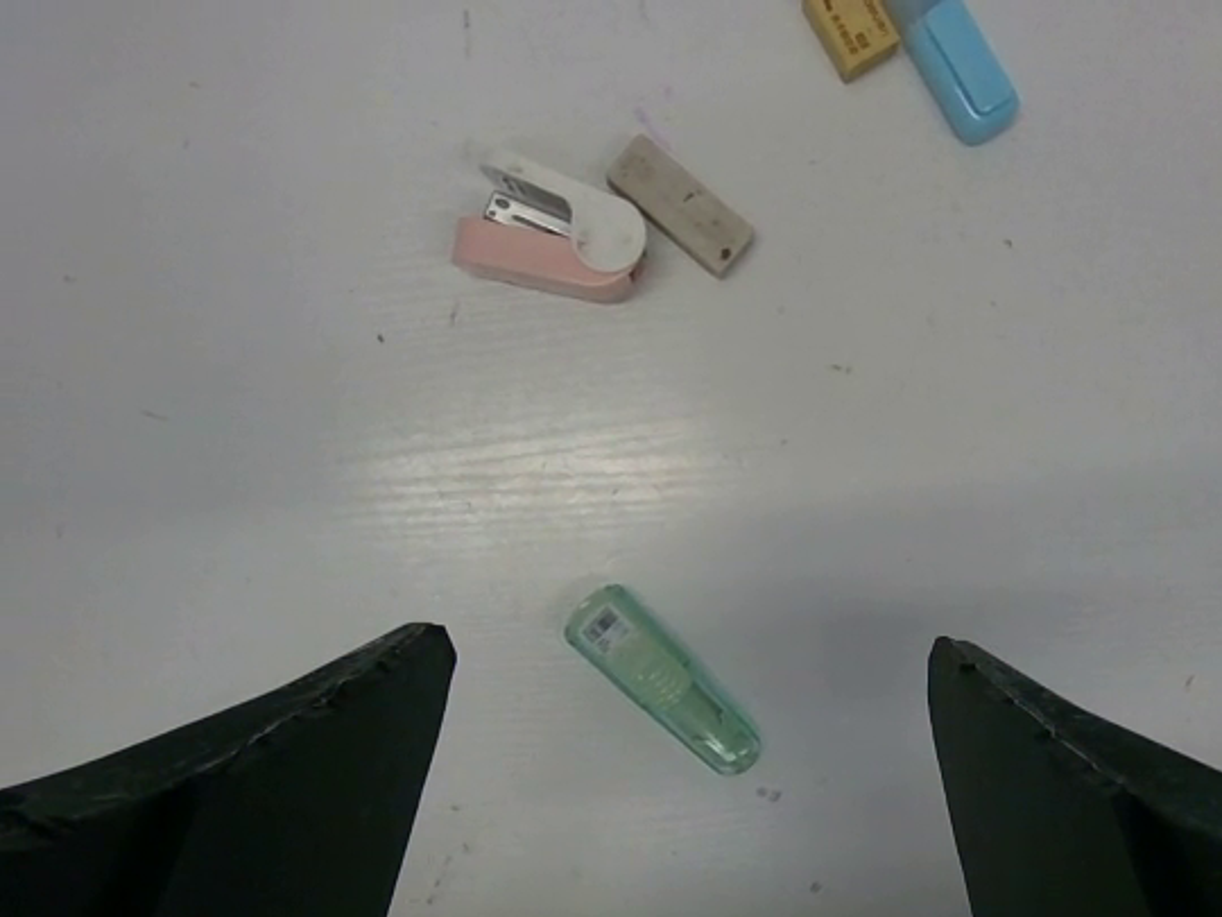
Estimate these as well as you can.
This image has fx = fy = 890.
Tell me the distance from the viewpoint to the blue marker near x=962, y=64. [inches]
Maybe 12.1 inches.
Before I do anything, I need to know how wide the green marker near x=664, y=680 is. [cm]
Roughly 2.4 centimeters.
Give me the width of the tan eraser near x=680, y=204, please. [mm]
Maybe 22 millimeters.
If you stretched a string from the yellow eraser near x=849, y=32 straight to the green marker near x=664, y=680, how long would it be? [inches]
9.4 inches or so.
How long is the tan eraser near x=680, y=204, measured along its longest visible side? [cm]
I'd say 5.5 centimeters.
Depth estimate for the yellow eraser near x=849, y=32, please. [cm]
About 31.1 centimeters from the camera.
